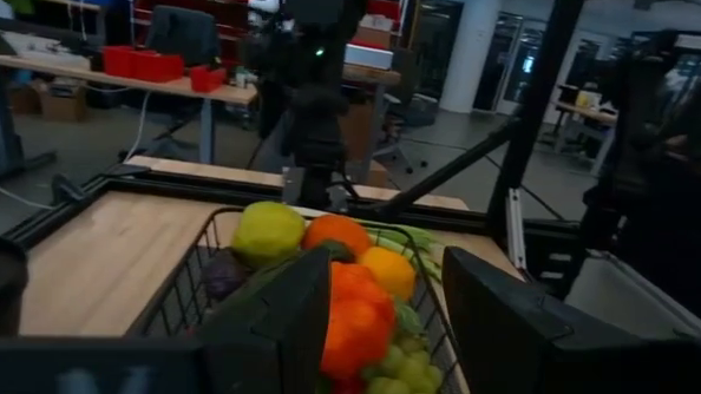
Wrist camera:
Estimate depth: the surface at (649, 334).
Its depth is about 1.98 m.
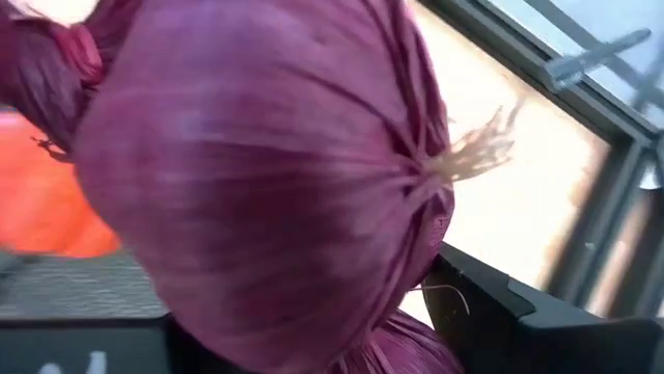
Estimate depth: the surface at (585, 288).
Its depth is about 0.25 m.
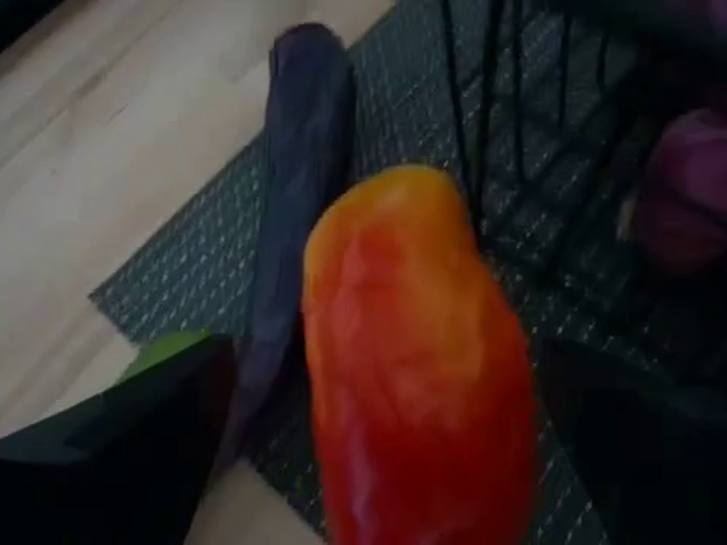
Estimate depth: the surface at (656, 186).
Its depth is about 0.15 m.
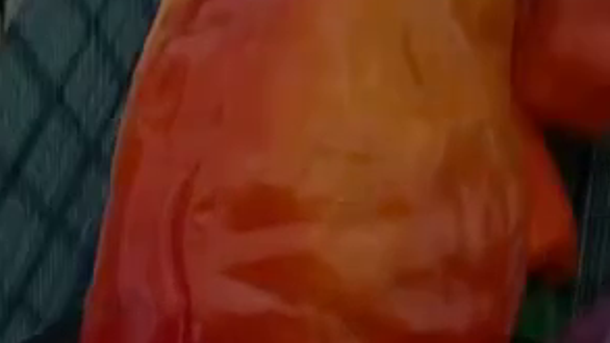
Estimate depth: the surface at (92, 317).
Its depth is about 0.08 m.
